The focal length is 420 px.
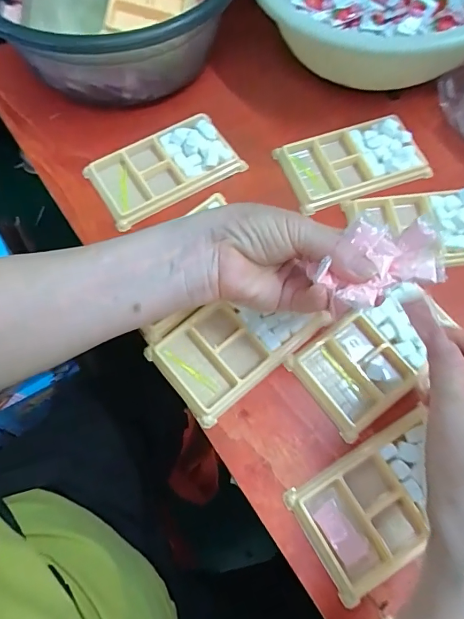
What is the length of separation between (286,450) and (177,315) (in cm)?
13.7

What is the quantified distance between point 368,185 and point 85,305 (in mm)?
285

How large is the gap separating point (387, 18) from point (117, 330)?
447mm

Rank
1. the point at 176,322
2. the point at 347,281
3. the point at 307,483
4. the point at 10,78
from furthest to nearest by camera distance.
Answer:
the point at 10,78 → the point at 176,322 → the point at 307,483 → the point at 347,281

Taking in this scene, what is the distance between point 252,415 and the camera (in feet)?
1.077

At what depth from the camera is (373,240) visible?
28.1cm

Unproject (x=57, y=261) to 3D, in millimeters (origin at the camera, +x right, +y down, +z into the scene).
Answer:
(-116, -32, 280)

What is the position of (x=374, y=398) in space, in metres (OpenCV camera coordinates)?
(0.112, 0.070, 0.330)

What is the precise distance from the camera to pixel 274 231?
0.274 meters

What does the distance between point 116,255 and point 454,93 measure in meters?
0.392

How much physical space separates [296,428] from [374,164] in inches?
10.40

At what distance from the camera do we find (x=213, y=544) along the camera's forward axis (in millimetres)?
498

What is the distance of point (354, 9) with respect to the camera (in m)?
0.459

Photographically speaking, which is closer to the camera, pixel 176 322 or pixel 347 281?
pixel 347 281

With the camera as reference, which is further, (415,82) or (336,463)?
(415,82)

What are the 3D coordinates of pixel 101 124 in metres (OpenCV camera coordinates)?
(-0.133, -0.189, 0.429)

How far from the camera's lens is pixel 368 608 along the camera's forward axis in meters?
0.283

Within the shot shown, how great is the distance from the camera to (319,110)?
1.456ft

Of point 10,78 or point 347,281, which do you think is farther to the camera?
point 10,78

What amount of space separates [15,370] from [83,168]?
0.718 ft

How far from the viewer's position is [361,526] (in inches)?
11.54

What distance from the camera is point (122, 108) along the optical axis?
0.434m

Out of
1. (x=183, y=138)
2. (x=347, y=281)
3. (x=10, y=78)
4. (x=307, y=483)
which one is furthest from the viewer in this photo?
(x=10, y=78)
